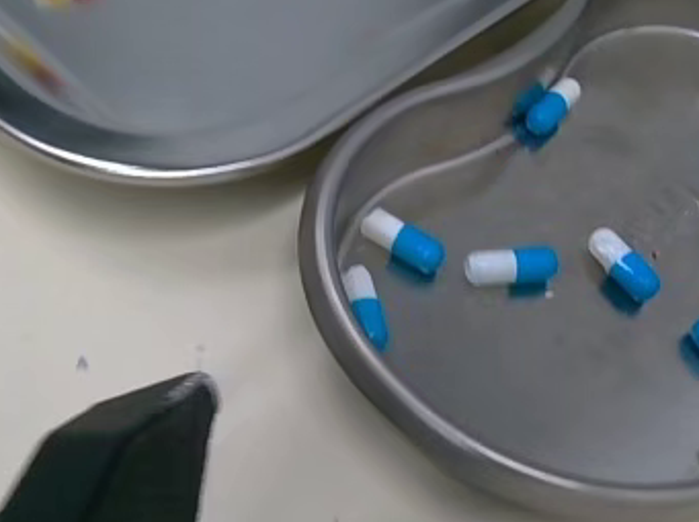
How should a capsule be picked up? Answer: Grip it gently around the middle so the shell isn't crushed.
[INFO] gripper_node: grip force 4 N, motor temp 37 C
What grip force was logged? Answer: 4 N
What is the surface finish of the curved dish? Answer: It has a smooth, dull metallic finish with a shinier rim.
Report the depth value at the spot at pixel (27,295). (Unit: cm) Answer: 17.1 cm
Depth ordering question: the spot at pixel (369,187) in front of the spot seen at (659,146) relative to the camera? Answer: yes
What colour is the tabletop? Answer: Cream or off-white.
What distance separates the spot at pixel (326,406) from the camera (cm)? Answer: 16.4 cm
